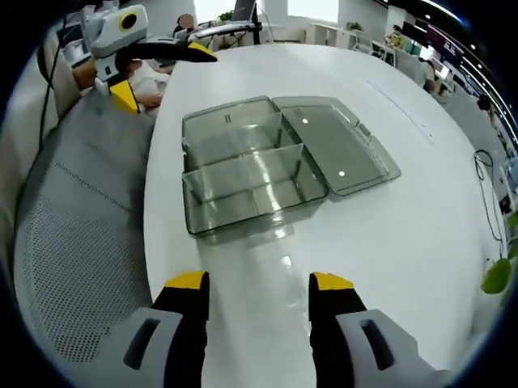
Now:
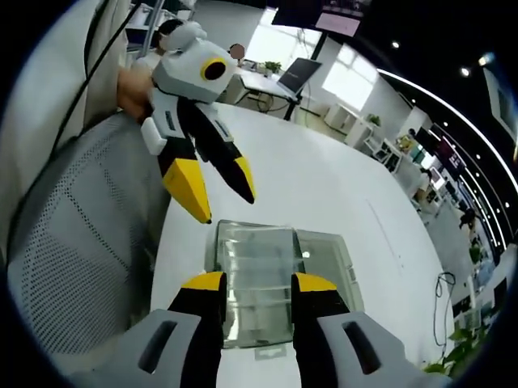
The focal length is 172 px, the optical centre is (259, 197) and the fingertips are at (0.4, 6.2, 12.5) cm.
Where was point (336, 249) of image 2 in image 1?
[334, 111]
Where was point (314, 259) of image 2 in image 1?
[312, 123]
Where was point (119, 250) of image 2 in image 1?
[116, 196]
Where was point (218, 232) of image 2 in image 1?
[185, 128]
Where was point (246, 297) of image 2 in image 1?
[236, 182]
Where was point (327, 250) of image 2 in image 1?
[324, 113]
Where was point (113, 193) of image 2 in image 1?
[102, 155]
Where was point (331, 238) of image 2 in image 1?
[323, 102]
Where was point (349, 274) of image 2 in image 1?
[360, 130]
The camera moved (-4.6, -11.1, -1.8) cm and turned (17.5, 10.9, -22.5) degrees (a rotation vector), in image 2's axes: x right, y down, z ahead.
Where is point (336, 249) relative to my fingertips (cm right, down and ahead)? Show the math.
In image 1: (334, 111)
Lens distortion: too large to triangulate
Depth ~ 28.1 cm
Right of the camera ~ 14.0 cm
Down from the camera ~ 9.4 cm
Offset = (right, down, depth) - fingertips = (14.0, 9.4, 28.1) - (0.4, 6.2, 12.5) = (13.6, 3.2, 15.6) cm
If I closed now, would that point be between the fingertips? no
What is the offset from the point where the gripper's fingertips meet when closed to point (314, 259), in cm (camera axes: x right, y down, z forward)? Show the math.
In image 1: (312, 123)
Lens distortion: too large to triangulate
Depth ~ 25.0 cm
Right of the camera ~ 8.7 cm
Down from the camera ~ 9.9 cm
Offset = (right, down, depth) - fingertips = (8.7, 9.9, 25.0) - (0.4, 6.2, 12.5) = (8.3, 3.7, 12.5) cm
If I closed now, would that point be between the fingertips? no
